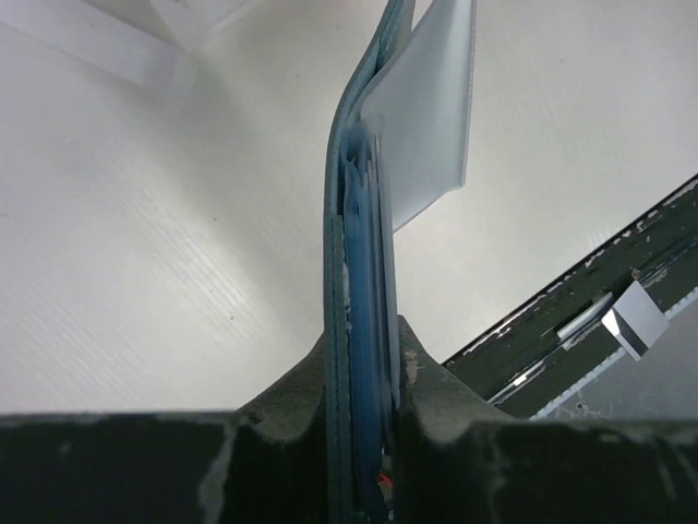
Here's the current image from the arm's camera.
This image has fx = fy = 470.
So how far away from us is the spot at pixel [127, 307] in this picture? Use a full sentence.
The spot at pixel [127, 307] has a depth from the camera of 33.7 cm.
What depth does the camera see the spot at pixel [479, 313] at? Use a full sentence.
The depth of the spot at pixel [479, 313] is 41.7 cm.
From the camera, how far is the spot at pixel [67, 467]? Use a full sentence.
The spot at pixel [67, 467] has a depth from the camera of 3.3 cm.
I want to know how far the spot at pixel [676, 385] is from the camera. Use a full sentence.
From the lens, the spot at pixel [676, 385] is about 51.7 cm away.
how about the spot at pixel [308, 197], is it farther than 60 cm from the camera
No
distance from camera to the spot at pixel [577, 467]? Use a full sentence.
The spot at pixel [577, 467] has a depth from the camera of 3.1 cm.
What's the range from the camera to the spot at pixel [563, 272]? Use a full sentence.
The depth of the spot at pixel [563, 272] is 42.9 cm.
